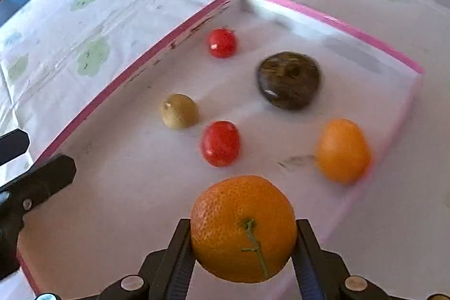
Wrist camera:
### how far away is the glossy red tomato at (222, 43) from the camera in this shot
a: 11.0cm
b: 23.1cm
b: 23.1cm

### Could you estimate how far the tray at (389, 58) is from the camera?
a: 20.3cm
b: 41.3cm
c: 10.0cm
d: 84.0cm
a: 20.3cm

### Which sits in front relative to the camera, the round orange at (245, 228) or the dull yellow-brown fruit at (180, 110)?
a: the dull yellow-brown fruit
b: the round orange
b: the round orange

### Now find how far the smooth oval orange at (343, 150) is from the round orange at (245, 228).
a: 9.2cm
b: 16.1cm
a: 9.2cm

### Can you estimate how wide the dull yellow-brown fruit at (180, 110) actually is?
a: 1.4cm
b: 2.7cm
b: 2.7cm

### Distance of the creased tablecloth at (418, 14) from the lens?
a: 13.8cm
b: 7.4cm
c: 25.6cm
c: 25.6cm

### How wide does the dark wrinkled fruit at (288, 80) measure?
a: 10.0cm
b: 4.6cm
b: 4.6cm

